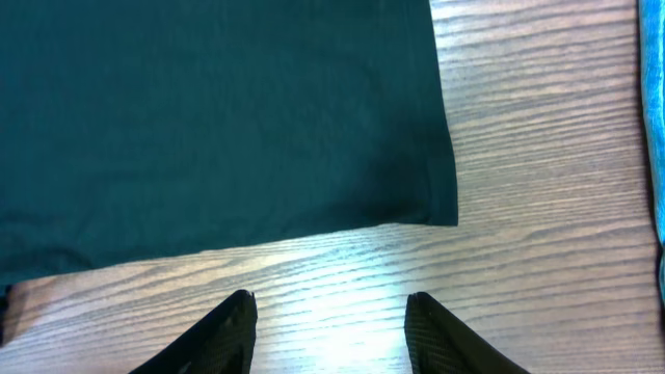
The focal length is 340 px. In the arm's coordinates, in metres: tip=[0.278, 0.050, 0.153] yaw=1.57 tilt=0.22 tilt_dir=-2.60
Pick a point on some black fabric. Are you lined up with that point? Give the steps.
Black fabric: at (220, 124)
Spot straight below the gripper: (355, 181)
Error right in the image ≈ -0.104 m
Error up in the image ≈ 0.040 m
Image right, in the arm's axes = (cos(yaw), sin(yaw)) = (cos(1.57), sin(1.57)) = (0.001, 1.000)
Image up, in the arm's axes = (-sin(yaw), cos(yaw)) = (-1.000, 0.001)
Move = error right × image right + error up × image up = -0.104 × (0.001, 1.000) + 0.040 × (-1.000, 0.001) = (-0.040, -0.104) m
Goal = tip + move = (0.278, 0.050) + (-0.040, -0.104) = (0.238, -0.054) m
Distance to move = √((-0.040)² + (-0.104)²) = 0.111 m
Lined up (within 0.02 m)? 0.111 ≥ 0.02, so no
